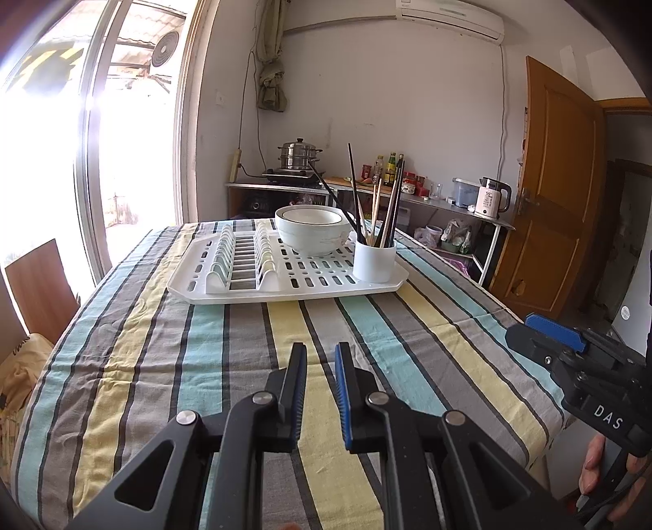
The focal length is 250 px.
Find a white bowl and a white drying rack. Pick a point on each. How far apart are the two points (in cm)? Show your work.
White bowl: at (311, 228), depth ≈ 42.3 cm
White drying rack: at (225, 267), depth ≈ 39.0 cm
Gap across the image ≈ 15.6 cm
Depth gap = 42.3 - 39.0 = 3.3 cm
Distance = √(gap across the image² + depth gap²) = √(15.6² + 3.3²) = 15.9 cm
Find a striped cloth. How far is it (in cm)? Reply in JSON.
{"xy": [141, 356], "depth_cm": 22.2}
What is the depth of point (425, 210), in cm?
167.3
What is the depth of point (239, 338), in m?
0.275
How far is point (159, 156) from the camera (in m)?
1.234
